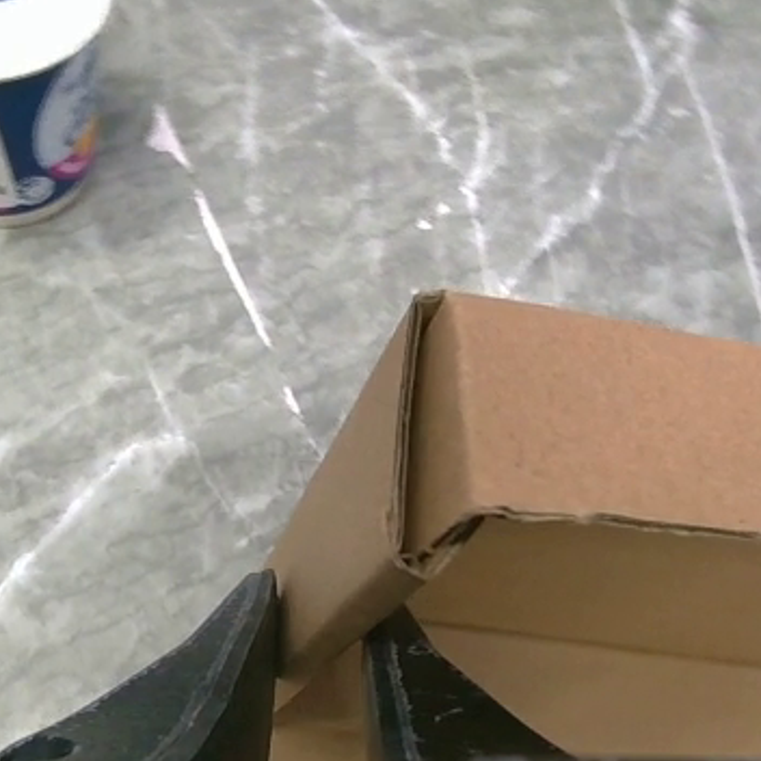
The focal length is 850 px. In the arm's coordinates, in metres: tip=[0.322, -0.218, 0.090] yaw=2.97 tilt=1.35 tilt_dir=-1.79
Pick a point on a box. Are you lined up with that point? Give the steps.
Box: at (697, 461)
Spot straight below the gripper: (322, 598)
Error right in the image ≈ 0.028 m
Error up in the image ≈ -0.007 m (measured parallel to the ground, though from here the point appears above the landing spot)
Image right, in the arm's axes = (cos(yaw), sin(yaw)) = (cos(2.97), sin(2.97)) = (-0.985, 0.171)
Image up, in the arm's axes = (-sin(yaw), cos(yaw)) = (-0.171, -0.985)
Move = error right × image right + error up × image up = 0.028 × (-0.985, 0.171) + (-0.007) × (-0.171, -0.985) = (-0.026, 0.012) m
New position = tip + move = (0.322, -0.218) + (-0.026, 0.012) = (0.296, -0.206) m
Length of the move = √((-0.026)² + 0.012²) = 0.029 m
Lined up (within 0.02 m)? 0.029 ≥ 0.02, so no
